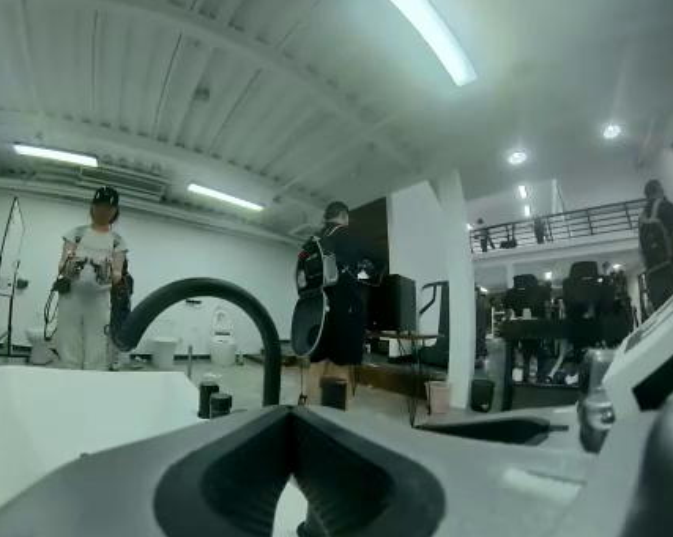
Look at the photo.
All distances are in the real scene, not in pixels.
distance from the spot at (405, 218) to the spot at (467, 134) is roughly 4.6 feet
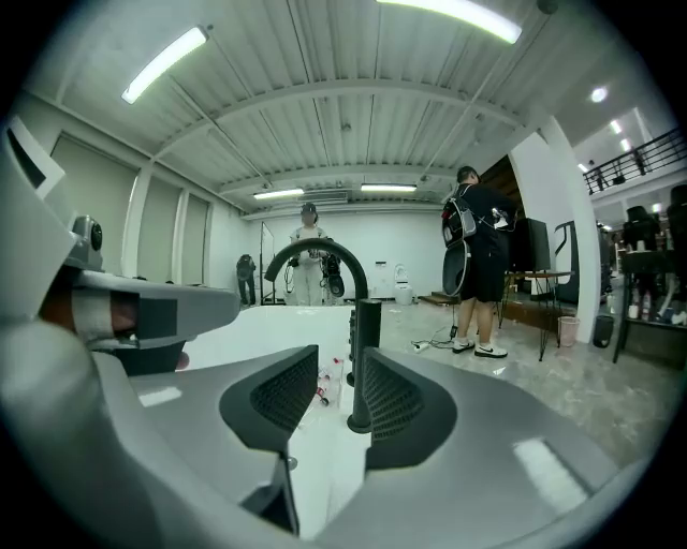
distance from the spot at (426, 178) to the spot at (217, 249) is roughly 16.6 feet
